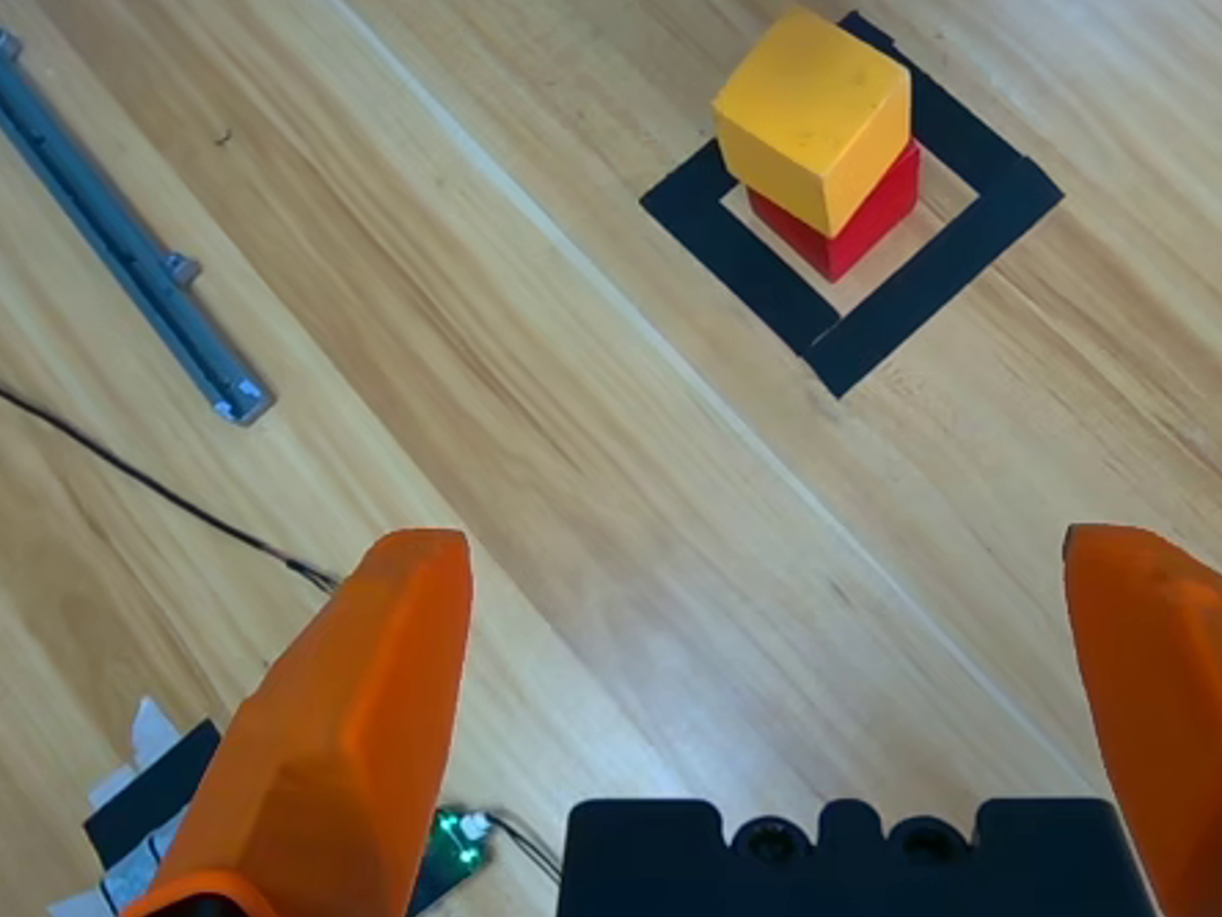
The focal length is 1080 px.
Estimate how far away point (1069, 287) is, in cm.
35.1
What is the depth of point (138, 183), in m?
0.41
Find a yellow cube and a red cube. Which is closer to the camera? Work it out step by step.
Yellow cube: at (816, 108), depth ≈ 29.1 cm
Red cube: at (887, 205), depth ≈ 34.3 cm
Comparison: 29.1 < 34.3
Answer: yellow cube
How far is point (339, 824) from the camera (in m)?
0.10
